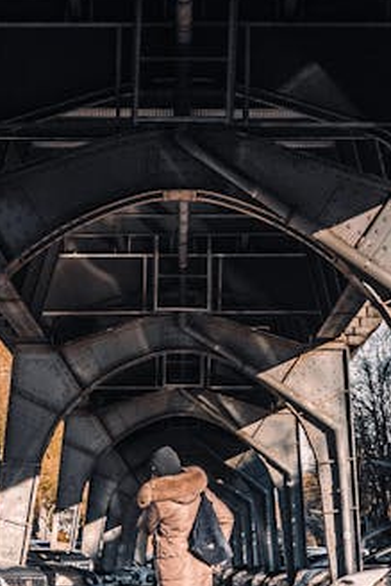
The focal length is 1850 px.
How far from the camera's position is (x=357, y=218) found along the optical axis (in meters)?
21.0

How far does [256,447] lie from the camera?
5378 centimetres

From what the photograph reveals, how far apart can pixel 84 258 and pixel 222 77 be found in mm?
14633

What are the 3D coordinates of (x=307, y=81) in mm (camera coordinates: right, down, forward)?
(1194, -2246, 19677)

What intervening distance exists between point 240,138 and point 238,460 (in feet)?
169

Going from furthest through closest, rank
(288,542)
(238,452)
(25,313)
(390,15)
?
(238,452), (288,542), (25,313), (390,15)

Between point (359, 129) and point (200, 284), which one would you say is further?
point (200, 284)

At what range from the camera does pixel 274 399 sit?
5114cm

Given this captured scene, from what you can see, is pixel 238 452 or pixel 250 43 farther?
pixel 238 452

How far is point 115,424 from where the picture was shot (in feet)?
186

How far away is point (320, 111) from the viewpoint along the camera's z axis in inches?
768

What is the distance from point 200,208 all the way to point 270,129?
8722 millimetres

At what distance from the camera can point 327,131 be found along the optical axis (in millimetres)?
20111

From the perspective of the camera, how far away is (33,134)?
20494 millimetres

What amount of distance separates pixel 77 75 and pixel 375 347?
151ft

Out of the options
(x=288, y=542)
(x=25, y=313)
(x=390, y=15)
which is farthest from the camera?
(x=288, y=542)

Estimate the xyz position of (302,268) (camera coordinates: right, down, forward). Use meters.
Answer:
(2.04, -0.46, 35.34)

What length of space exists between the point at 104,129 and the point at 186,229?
8832mm

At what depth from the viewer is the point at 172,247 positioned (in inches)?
1313

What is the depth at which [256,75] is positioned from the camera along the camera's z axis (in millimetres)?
19768

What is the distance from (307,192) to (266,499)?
44.5 m

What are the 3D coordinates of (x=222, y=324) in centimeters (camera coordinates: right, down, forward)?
(56, 65, 3856)

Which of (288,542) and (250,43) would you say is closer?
(250,43)
